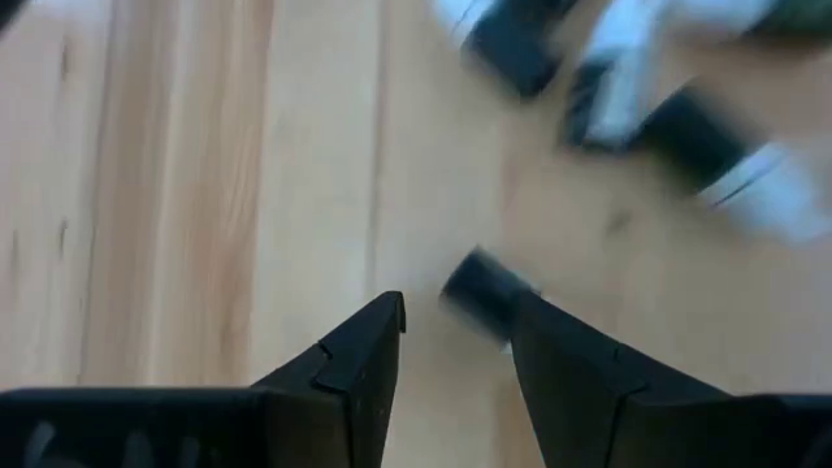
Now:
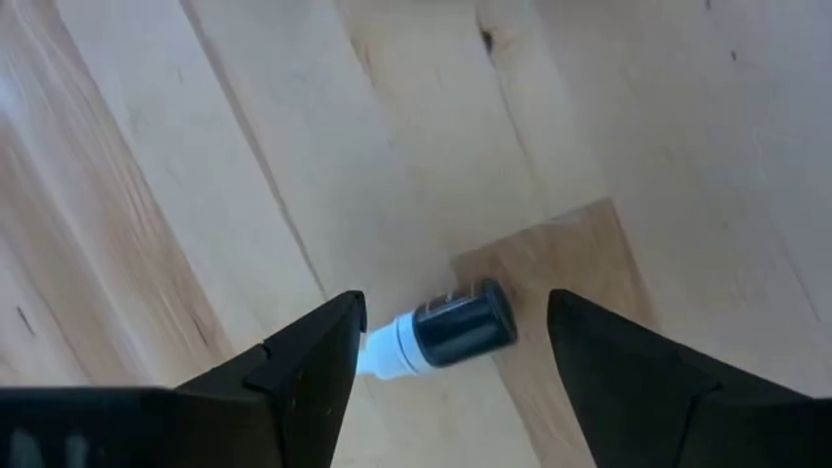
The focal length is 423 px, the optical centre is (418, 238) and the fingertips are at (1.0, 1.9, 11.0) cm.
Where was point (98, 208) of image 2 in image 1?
[199, 179]
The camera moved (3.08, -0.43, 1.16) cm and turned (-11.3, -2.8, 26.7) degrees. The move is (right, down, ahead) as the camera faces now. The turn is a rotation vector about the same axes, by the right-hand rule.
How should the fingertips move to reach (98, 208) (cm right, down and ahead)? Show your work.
In image 1: (199, 179)
Lens distortion: small
With the camera's turn undone = (199, 179) rotated by (11.3, 2.8, -26.7) degrees = (197, 199)
Disparity in x = 197 - 98 = 99 px
Pixels from centre = 197 - 418 = -221 px
Depth = (focal length * move right - pixels from centre * move ahead) / disparity = (423 * 3.08 - (-221) * 1.16) / 99 = (1302.84 - (-256.36)) / 99 = 1559.2 / 99 = 15.7 cm
Right of the camera ~ -12.1 cm
Down from the camera ~ -1.1 cm
Offset = (right, down, depth) - fingertips = (-12.1, -1.1, 15.7) - (1.0, 1.9, 11.0) = (-13.1, -3.0, 4.7) cm
Between the fingers? no
